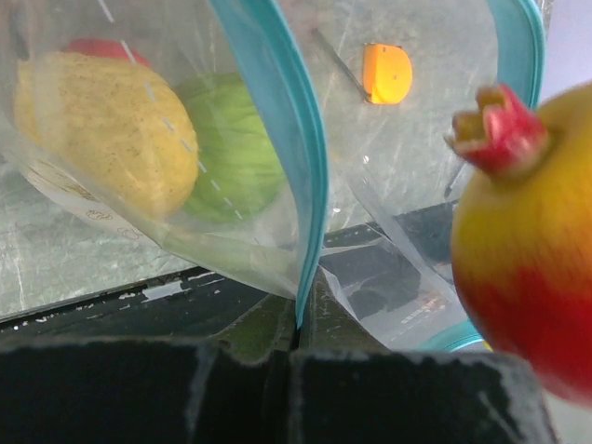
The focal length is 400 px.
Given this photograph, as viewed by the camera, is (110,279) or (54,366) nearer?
(54,366)

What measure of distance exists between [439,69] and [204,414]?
20.40 inches

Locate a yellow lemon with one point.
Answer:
(109, 127)

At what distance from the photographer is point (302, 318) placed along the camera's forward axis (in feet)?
0.305

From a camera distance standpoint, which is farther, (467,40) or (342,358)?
(467,40)

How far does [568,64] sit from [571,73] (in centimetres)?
1.5

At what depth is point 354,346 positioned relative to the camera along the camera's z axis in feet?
0.247

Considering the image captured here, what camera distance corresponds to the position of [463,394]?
0.100 feet

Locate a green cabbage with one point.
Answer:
[235,147]

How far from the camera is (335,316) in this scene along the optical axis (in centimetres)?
9.3

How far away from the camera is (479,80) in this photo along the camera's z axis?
533mm

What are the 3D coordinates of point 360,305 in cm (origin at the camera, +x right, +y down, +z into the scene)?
(7.8, 10.0, 47.4)

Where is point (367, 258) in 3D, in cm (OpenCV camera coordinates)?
(8.4, 4.3, 46.6)

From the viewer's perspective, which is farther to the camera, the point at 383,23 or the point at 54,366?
the point at 383,23

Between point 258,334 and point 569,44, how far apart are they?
76.9 cm

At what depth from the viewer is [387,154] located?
0.452 m

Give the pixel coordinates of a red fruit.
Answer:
(99, 49)

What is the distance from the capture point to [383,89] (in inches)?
15.64

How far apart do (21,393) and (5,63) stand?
0.240 m

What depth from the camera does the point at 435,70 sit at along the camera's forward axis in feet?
1.540
